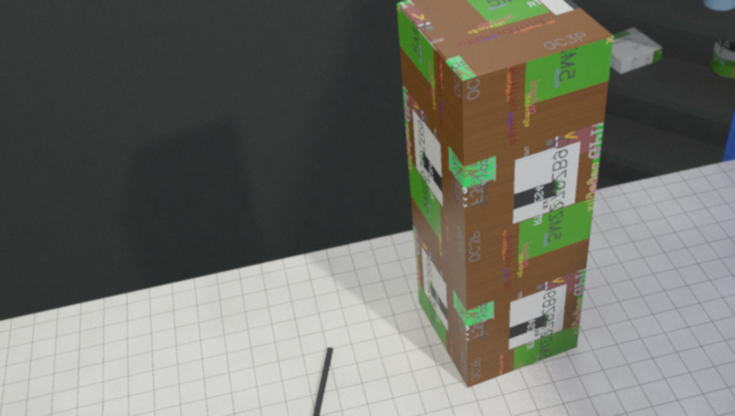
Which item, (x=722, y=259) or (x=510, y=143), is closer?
(x=510, y=143)

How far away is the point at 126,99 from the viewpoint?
83.3cm

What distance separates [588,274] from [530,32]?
21.5cm

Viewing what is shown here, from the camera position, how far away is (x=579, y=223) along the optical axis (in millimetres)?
421

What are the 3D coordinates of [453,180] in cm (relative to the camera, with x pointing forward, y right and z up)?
(38.9, 3.9, 1.2)

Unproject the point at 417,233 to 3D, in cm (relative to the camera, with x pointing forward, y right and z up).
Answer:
(47.8, 2.8, -1.4)

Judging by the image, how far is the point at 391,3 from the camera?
828 millimetres

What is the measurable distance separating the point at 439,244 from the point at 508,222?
0.052 m

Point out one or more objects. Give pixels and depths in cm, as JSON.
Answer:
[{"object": "box", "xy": [502, 172], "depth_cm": 38.0}]

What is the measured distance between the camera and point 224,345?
0.514 meters

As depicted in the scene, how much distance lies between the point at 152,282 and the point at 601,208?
58.9cm

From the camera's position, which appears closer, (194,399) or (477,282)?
(477,282)

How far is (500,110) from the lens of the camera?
35.7 centimetres

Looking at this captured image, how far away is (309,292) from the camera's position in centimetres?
54.0

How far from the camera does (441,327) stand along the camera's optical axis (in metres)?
0.490

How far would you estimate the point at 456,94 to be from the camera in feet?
1.154

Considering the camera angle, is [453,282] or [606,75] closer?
[606,75]

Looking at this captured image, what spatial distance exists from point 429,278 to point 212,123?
45.1 cm
